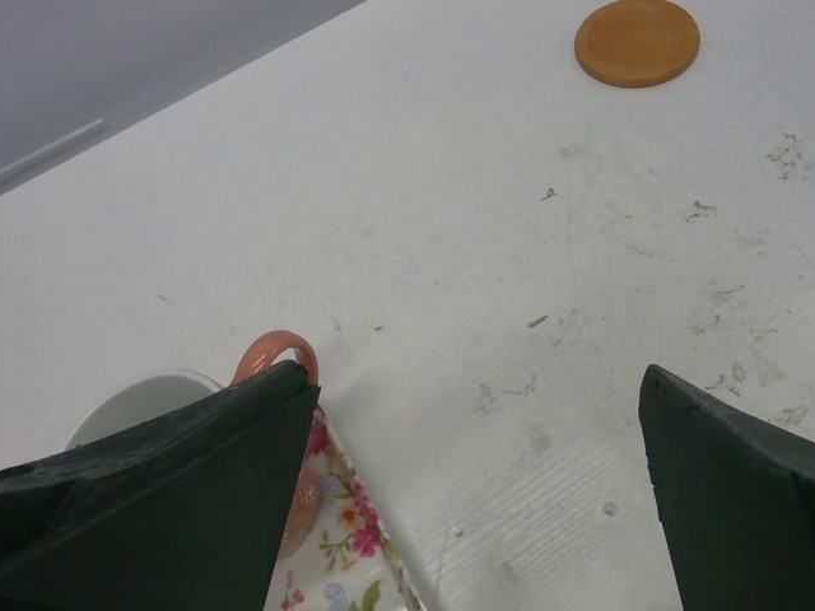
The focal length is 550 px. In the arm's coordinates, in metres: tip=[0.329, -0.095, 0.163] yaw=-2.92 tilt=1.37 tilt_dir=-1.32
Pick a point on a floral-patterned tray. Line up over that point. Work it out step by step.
Floral-patterned tray: at (344, 573)
Spot straight below the gripper: (526, 483)
Error right in the image: about -0.093 m
Error up in the image: about -0.044 m
Image right, in the arm's axes = (cos(yaw), sin(yaw)) = (cos(-2.92), sin(-2.92)) = (-0.976, -0.220)
Image up, in the arm's axes = (-sin(yaw), cos(yaw)) = (0.220, -0.976)
Move = error right * image right + error up * image up = -0.093 * (-0.976, -0.220) + (-0.044) * (0.220, -0.976) = (0.081, 0.063) m
Target = tip + move = (0.329, -0.095) + (0.081, 0.063) = (0.410, -0.032) m
Length of the move = sqrt(0.081^2 + 0.063^2) = 0.103 m
Already lined up (within 0.02 m)? 0.103 >= 0.02, so no
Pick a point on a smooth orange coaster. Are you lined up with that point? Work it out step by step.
Smooth orange coaster: at (637, 37)
Spot straight below the gripper: (526, 483)
Error right in the image: about 0.091 m
Error up in the image: about 0.316 m
Image right, in the arm's axes = (cos(yaw), sin(yaw)) = (cos(-2.92), sin(-2.92)) = (-0.976, -0.220)
Image up, in the arm's axes = (-sin(yaw), cos(yaw)) = (0.220, -0.976)
Move = error right * image right + error up * image up = 0.091 * (-0.976, -0.220) + 0.316 * (0.220, -0.976) = (-0.019, -0.328) m
Target = tip + move = (0.329, -0.095) + (-0.019, -0.328) = (0.310, -0.423) m
Length of the move = sqrt((-0.019)^2 + (-0.328)^2) = 0.329 m
Lined up (within 0.02 m)? 0.329 >= 0.02, so no
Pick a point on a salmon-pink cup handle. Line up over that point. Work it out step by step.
Salmon-pink cup handle: at (273, 343)
Spot straight below the gripper: (526, 483)
Error right in the image: about -0.106 m
Error up in the image: about 0.048 m
Image right, in the arm's axes = (cos(yaw), sin(yaw)) = (cos(-2.92), sin(-2.92)) = (-0.976, -0.220)
Image up, in the arm's axes = (-sin(yaw), cos(yaw)) = (0.220, -0.976)
Move = error right * image right + error up * image up = -0.106 * (-0.976, -0.220) + 0.048 * (0.220, -0.976) = (0.114, -0.024) m
Target = tip + move = (0.329, -0.095) + (0.114, -0.024) = (0.443, -0.119) m
Length of the move = sqrt(0.114^2 + (-0.024)^2) = 0.116 m
Already lined up (within 0.02 m)? 0.116 >= 0.02, so no
